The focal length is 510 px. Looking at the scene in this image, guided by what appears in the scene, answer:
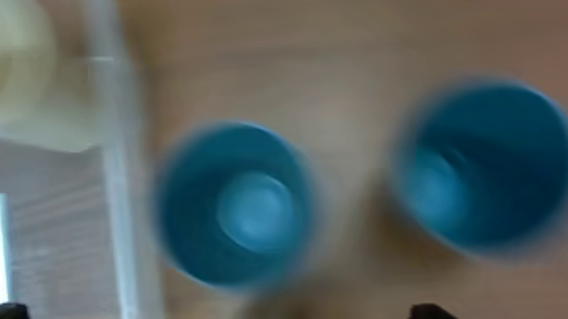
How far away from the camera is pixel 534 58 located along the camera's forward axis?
446 mm

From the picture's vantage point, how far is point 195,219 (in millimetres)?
355

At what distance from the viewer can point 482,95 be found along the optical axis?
0.308 meters

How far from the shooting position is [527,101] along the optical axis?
288mm

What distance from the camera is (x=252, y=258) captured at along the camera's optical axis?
410 millimetres

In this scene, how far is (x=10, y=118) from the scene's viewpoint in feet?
0.889

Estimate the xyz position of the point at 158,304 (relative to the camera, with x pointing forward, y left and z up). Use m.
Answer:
(0.430, 0.108, -0.124)

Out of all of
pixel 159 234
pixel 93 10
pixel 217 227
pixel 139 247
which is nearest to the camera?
pixel 159 234

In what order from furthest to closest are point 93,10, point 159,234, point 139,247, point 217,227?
point 139,247, point 217,227, point 93,10, point 159,234

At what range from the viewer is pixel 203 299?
0.429m

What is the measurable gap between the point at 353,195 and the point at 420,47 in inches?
5.45

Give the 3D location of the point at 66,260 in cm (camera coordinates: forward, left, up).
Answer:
(43.6, 19.4, -9.0)

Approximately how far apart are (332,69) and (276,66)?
0.049m

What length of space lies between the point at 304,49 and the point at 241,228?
6.53 inches

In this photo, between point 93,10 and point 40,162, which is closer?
point 93,10

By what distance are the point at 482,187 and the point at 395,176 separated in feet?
0.220

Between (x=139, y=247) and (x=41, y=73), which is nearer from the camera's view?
(x=41, y=73)

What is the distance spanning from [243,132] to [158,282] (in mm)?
205

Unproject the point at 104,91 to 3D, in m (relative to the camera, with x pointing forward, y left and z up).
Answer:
(0.317, 0.116, 0.044)

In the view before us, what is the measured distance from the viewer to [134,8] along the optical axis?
46.7 cm

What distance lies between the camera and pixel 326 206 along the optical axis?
0.436m

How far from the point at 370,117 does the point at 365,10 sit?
9.6 cm
